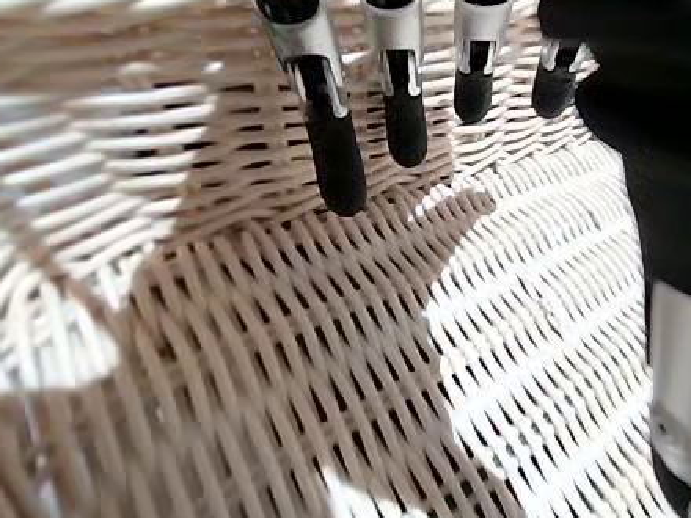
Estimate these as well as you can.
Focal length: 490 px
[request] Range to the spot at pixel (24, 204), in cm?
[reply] Roughly 13.7 centimetres.
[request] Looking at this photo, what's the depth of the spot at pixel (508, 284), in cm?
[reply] Roughly 20.0 centimetres.
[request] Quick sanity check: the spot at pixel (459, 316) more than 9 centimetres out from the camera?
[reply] Yes.
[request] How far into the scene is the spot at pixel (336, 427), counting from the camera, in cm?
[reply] Roughly 15.0 centimetres.
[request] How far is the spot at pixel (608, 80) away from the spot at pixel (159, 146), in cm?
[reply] Roughly 12.6 centimetres.
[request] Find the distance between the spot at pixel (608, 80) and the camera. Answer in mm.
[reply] Roughly 56 millimetres.
